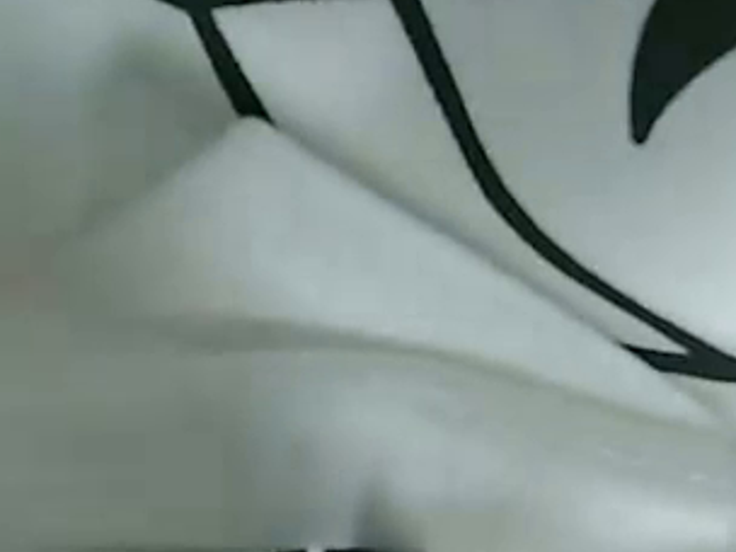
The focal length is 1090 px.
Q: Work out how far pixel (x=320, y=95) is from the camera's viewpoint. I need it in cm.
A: 12.7 centimeters, roughly.
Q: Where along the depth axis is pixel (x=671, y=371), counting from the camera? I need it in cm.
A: Depth: 13.9 centimeters.
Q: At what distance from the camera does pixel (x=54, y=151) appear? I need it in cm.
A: 12.7 centimeters.
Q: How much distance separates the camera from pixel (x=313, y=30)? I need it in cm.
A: 12.5 centimeters or so.
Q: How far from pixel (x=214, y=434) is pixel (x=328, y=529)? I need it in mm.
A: About 19 millimeters apart.
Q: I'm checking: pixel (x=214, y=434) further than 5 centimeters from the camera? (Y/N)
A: Y
